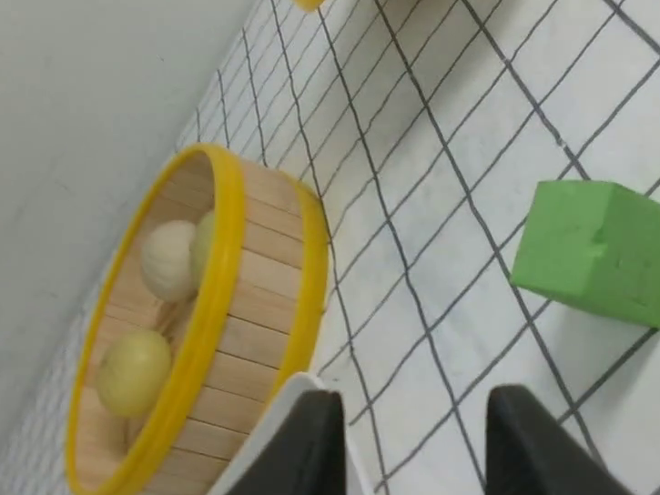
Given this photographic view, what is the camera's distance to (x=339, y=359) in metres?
0.411

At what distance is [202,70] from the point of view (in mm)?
815

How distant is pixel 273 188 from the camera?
1.565 feet

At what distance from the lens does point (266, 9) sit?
0.739 metres

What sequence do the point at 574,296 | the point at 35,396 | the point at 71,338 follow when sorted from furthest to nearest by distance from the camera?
the point at 35,396, the point at 71,338, the point at 574,296

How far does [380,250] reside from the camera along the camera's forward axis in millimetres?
409

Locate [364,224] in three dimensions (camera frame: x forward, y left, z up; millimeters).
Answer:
(435, -18, 12)

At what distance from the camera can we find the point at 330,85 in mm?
543

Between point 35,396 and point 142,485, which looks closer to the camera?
point 142,485

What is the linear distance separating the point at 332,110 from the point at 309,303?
0.145m

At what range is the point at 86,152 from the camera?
0.854 meters

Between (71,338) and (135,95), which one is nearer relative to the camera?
(135,95)

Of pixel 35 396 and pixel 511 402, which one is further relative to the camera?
pixel 35 396

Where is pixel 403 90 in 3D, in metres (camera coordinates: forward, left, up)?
(0.445, -0.040, 0.085)

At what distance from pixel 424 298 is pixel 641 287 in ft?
0.437

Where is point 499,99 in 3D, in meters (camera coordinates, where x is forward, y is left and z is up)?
(0.361, -0.075, 0.066)

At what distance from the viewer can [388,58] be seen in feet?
1.567

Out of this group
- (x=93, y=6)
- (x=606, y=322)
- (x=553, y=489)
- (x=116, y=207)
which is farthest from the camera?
(x=116, y=207)

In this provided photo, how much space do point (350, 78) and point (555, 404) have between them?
297 mm

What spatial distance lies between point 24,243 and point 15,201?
2.19 inches

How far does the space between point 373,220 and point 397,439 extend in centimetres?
12.4

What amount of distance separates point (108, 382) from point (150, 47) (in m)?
0.387

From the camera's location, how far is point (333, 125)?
0.514m
